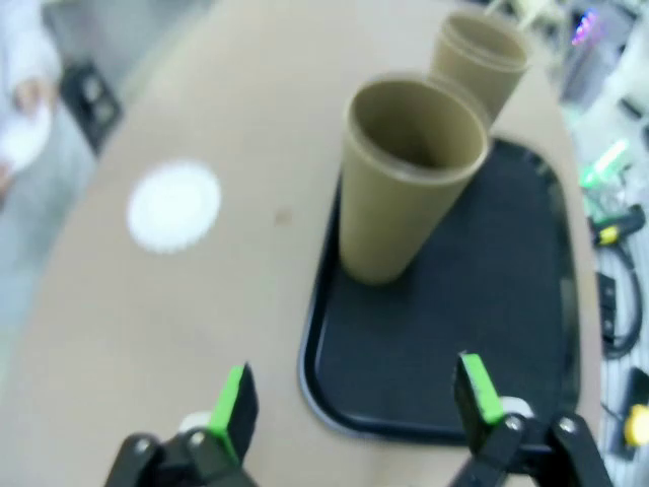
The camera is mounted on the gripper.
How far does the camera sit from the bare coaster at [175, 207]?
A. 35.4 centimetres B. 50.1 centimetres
A
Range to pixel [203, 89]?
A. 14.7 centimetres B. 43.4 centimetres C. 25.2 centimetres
B
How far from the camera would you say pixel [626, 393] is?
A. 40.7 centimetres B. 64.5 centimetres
A
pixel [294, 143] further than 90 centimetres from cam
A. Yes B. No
B
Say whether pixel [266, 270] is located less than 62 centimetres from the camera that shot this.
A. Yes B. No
A
